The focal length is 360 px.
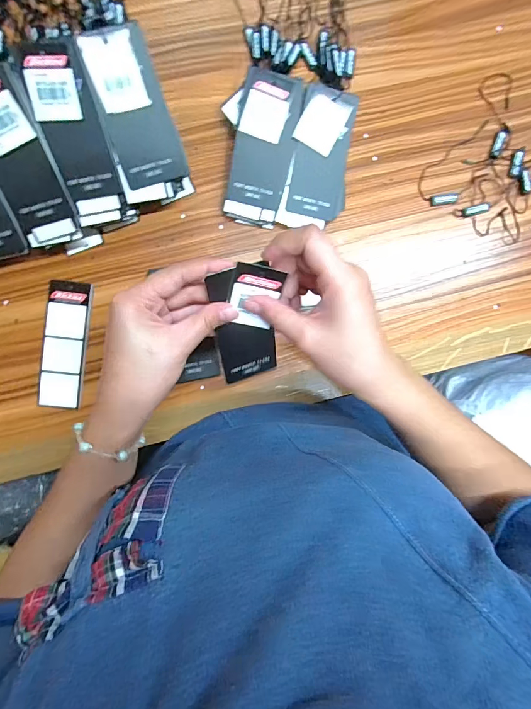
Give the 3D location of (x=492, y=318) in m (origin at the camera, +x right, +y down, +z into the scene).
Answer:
(0.240, -0.038, 0.377)

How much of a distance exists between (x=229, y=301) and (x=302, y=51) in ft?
0.902

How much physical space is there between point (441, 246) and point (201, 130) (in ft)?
0.883

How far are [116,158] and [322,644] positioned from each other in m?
0.360

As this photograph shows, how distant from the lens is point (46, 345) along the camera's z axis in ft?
1.105

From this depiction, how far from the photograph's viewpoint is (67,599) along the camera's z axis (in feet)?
0.612

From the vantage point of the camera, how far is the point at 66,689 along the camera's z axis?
0.490ft

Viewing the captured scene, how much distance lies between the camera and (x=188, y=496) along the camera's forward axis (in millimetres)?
225

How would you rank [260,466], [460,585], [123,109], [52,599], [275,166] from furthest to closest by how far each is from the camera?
[275,166]
[123,109]
[260,466]
[52,599]
[460,585]

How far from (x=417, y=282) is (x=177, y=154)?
0.262 meters

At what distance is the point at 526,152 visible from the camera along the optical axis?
0.369 m

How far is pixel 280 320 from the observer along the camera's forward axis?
248 millimetres

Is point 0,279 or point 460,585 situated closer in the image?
point 460,585

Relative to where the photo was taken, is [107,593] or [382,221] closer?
[107,593]

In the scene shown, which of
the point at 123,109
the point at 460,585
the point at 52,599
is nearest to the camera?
the point at 460,585

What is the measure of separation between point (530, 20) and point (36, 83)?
485mm

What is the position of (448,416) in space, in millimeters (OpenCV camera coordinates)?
(145, 49, 281)

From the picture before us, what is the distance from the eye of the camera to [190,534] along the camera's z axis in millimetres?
202

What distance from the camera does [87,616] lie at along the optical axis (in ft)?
0.565

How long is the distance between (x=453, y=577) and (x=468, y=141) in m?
0.400

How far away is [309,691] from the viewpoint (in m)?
0.141

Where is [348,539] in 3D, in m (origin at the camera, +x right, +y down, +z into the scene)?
(0.045, 0.100, 0.194)
